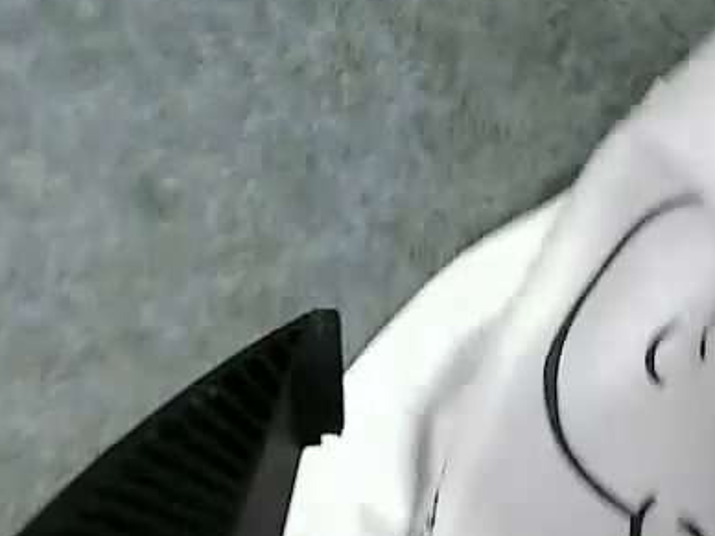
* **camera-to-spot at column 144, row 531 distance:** 8.9 cm
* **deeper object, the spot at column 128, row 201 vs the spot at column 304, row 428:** The spot at column 128, row 201
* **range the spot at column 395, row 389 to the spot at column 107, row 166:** 8.5 cm
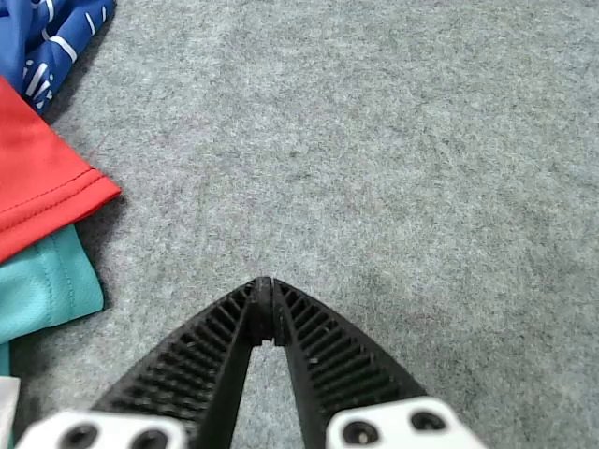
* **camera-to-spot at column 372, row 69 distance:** 22.1 cm
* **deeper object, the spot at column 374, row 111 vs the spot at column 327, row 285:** The spot at column 374, row 111
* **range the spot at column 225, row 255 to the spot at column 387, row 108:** 10.7 cm
